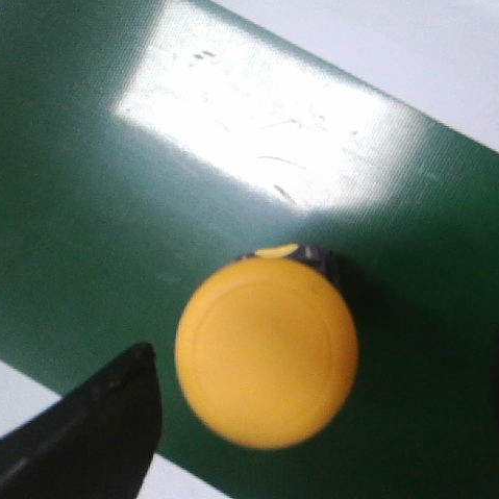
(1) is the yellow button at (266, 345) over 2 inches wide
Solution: No.
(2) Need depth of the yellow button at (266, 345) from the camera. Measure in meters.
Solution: 0.095 meters.
